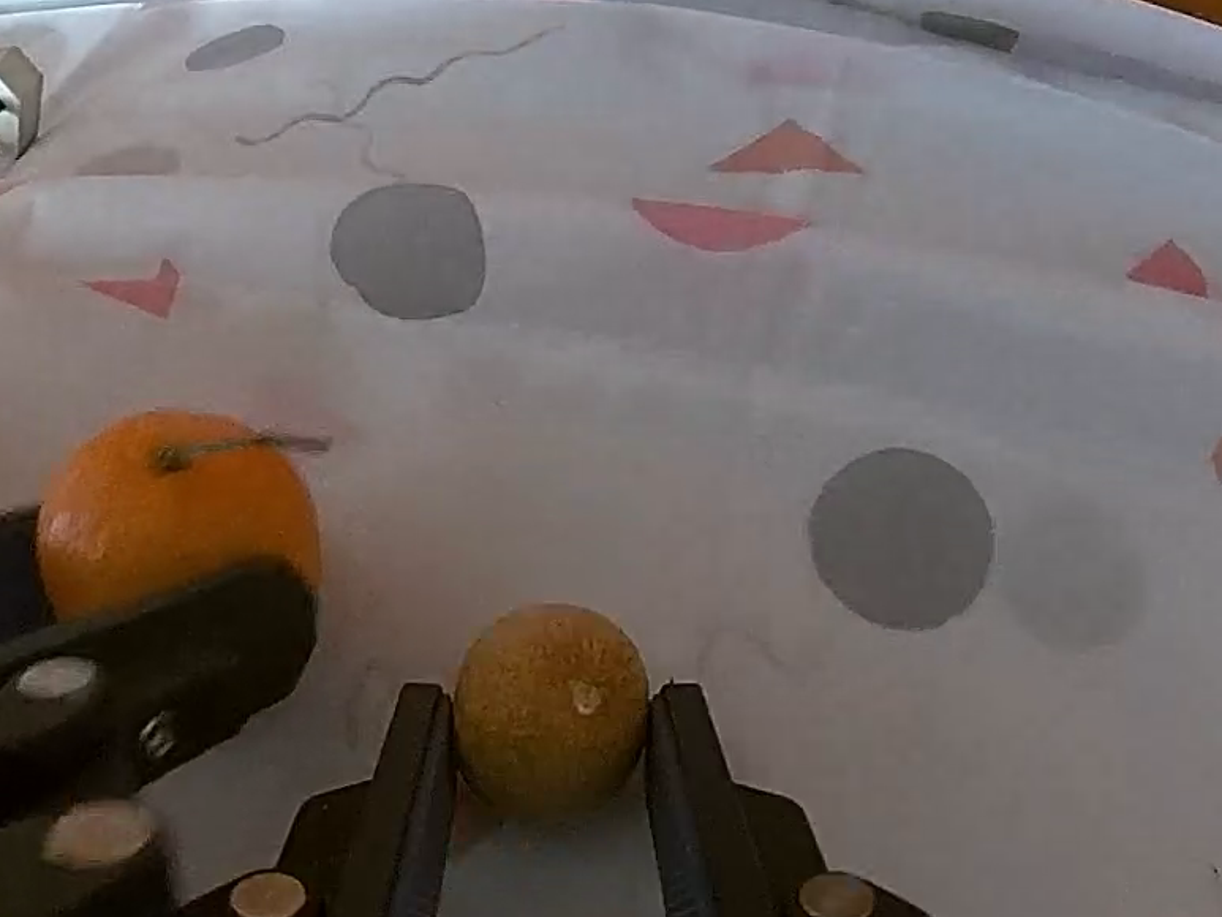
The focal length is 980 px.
Suppose the image were accidentally flipped top-to-bottom. On which side of centre would the orange located at (x=174, y=511) then be, left or right? left
With pixel x growing to the right, is the x of the small yellow-brown fruit located at (x=552, y=707) minus the x of the orange located at (x=174, y=511) positive or negative? positive
